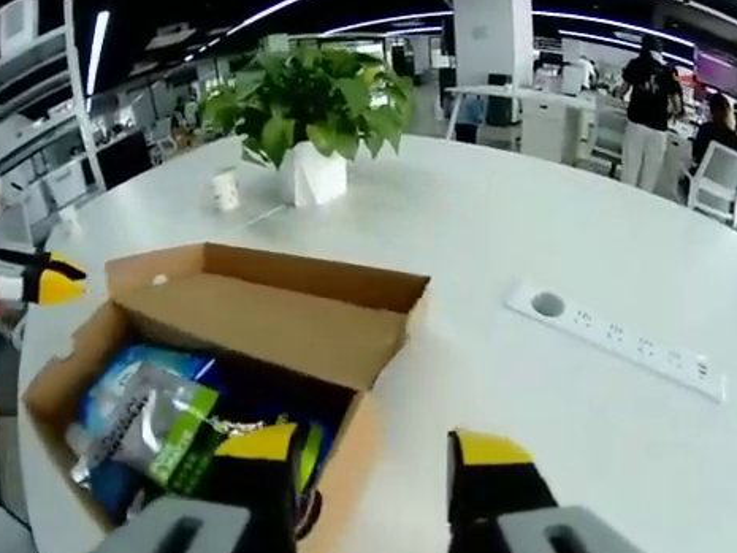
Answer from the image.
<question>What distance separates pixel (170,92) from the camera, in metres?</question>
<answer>About 4.436 metres.</answer>
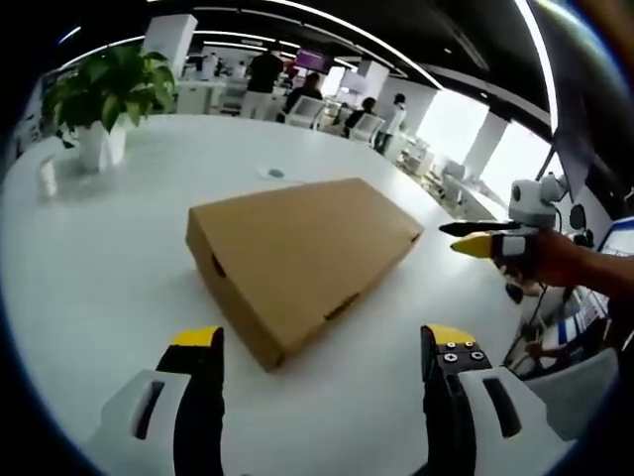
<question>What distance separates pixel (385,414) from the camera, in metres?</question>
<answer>About 0.165 metres.</answer>
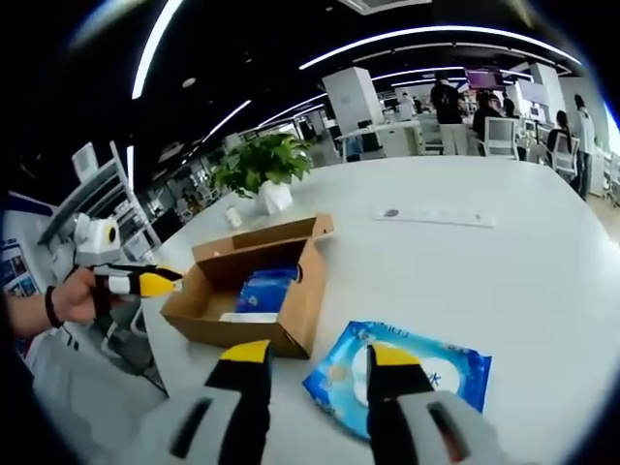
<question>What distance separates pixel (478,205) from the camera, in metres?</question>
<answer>About 0.371 metres.</answer>
